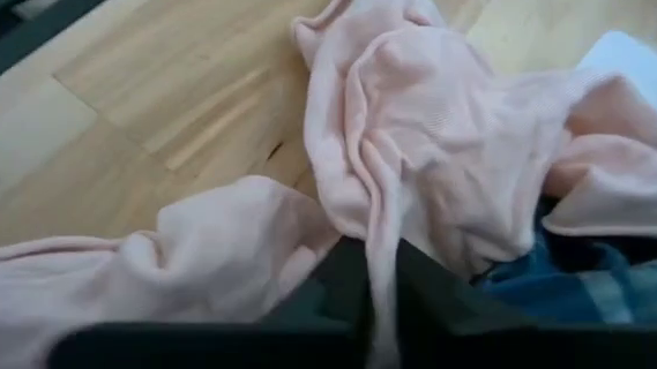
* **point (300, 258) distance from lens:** 104 mm
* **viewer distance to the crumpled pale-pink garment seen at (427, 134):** 107 mm
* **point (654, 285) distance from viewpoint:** 93 mm
